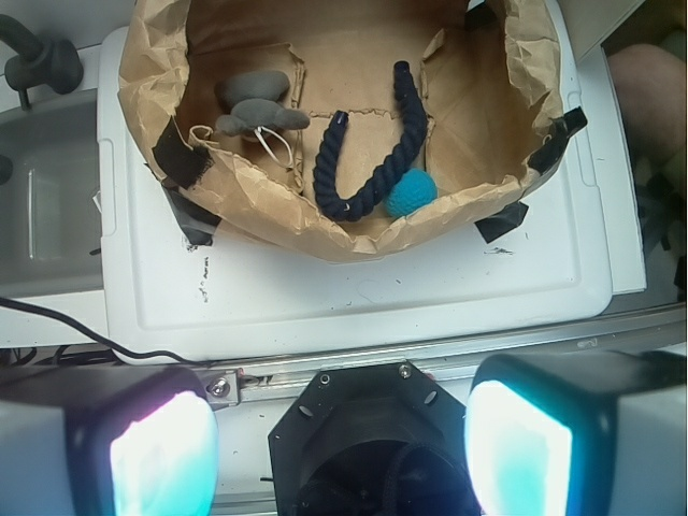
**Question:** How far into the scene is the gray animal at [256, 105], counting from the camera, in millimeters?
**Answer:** around 257 millimeters

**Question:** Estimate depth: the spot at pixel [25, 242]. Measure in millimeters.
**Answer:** around 305 millimeters

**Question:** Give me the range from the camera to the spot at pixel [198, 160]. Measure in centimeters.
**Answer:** around 16.2 centimeters

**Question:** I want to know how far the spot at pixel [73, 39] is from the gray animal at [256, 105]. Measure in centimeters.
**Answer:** around 22.1 centimeters

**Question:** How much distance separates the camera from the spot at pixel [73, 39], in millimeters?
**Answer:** around 308 millimeters

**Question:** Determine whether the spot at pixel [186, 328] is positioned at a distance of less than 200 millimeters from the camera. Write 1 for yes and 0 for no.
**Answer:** 0

